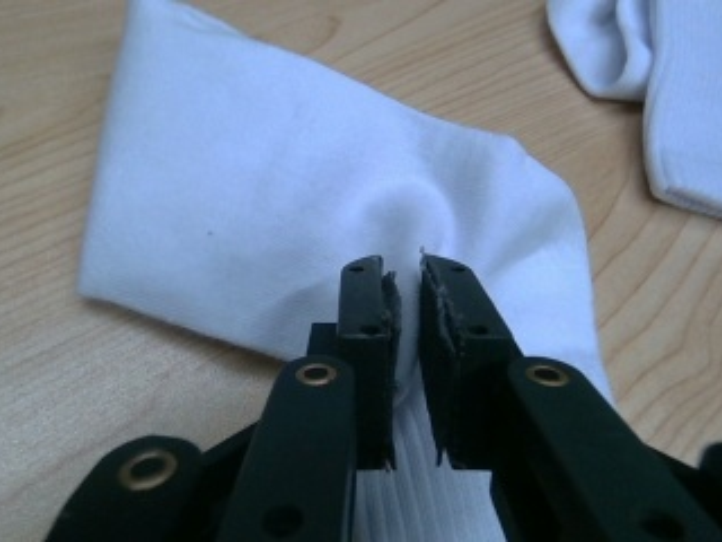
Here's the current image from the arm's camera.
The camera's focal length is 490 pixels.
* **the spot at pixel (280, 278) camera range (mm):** 104
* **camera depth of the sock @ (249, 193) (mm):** 116
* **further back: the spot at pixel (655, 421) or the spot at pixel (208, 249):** spot at pixel (655, 421)
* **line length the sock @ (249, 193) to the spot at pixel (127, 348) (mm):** 44
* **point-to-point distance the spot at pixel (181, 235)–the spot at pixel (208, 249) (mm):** 6
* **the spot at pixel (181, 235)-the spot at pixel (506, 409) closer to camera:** spot at pixel (506, 409)
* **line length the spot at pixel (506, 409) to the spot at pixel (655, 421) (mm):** 80
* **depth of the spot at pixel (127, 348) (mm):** 107
